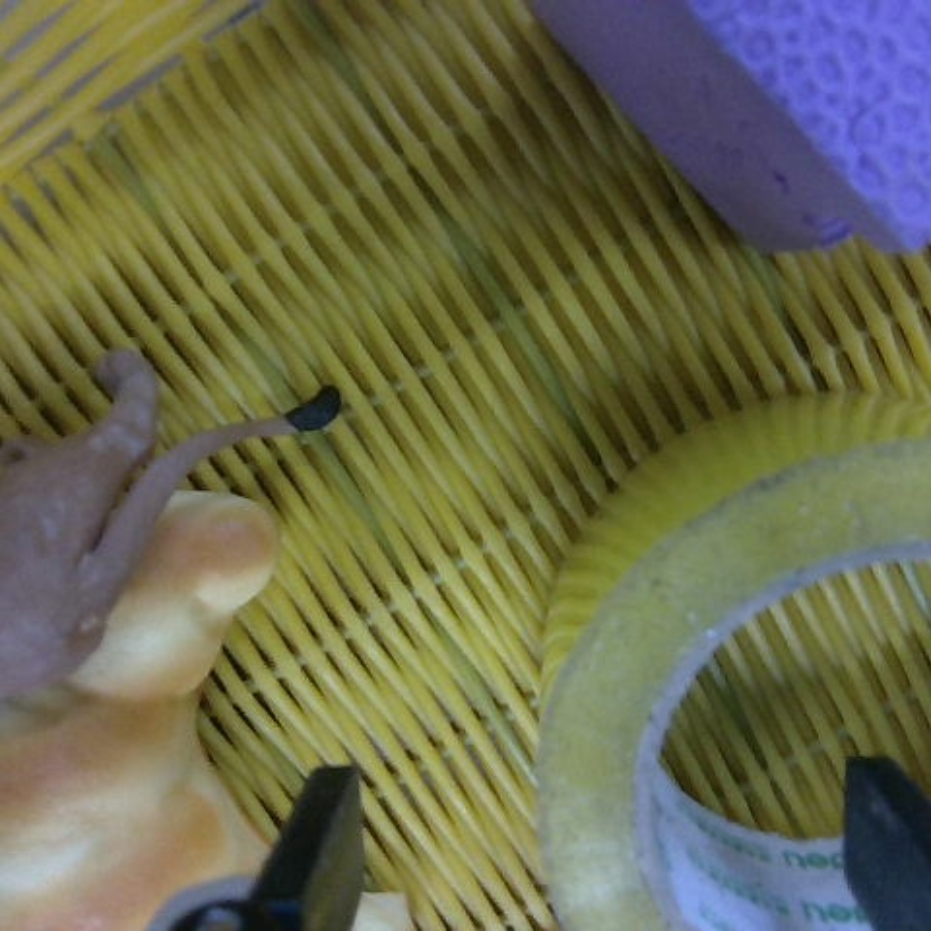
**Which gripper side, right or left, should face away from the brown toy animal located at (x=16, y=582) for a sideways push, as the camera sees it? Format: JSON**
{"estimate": "right"}

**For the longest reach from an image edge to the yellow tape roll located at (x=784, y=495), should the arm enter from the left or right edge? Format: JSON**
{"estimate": "left"}

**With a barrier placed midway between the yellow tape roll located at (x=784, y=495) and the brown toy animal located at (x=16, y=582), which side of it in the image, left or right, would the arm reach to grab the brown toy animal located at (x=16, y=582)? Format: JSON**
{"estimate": "left"}

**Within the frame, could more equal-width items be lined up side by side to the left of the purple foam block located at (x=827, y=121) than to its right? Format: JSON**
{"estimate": "yes"}

